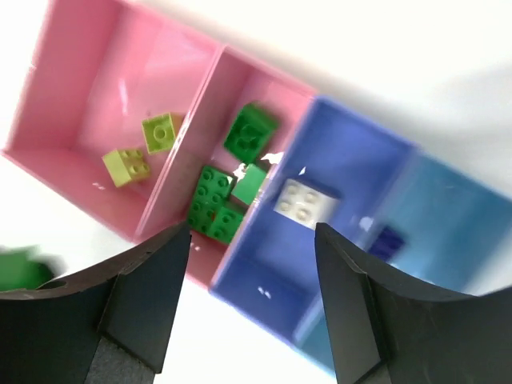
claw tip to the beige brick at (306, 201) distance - 12.4 cm.
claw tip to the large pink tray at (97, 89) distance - 27.3 cm.
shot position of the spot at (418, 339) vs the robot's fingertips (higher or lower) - Lower.
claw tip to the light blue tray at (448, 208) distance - 19.2 cm.
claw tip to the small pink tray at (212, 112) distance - 13.6 cm.
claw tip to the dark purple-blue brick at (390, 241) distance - 16.3 cm.
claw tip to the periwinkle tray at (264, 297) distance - 13.5 cm.
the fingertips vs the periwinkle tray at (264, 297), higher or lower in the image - Higher.
